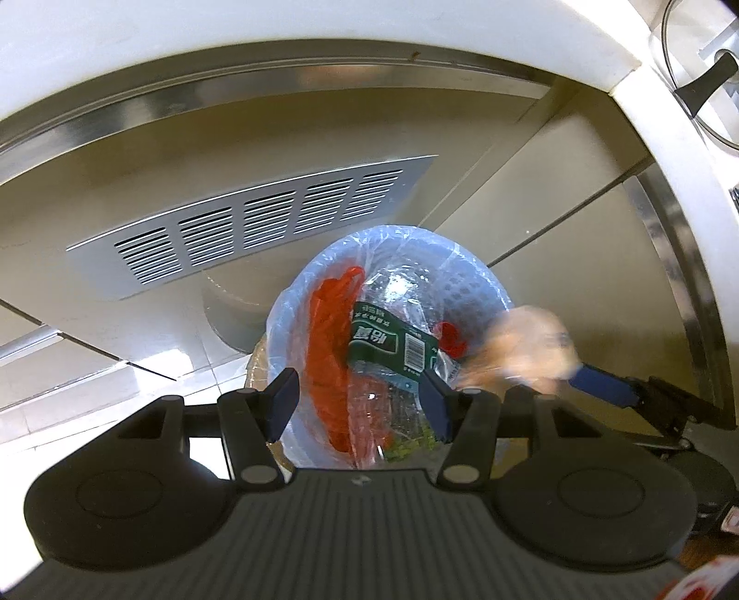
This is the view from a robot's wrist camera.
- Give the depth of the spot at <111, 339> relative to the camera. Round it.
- 28 centimetres
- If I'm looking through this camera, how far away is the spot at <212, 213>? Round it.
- 19 centimetres
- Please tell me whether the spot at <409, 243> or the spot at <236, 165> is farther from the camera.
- The spot at <409, 243>
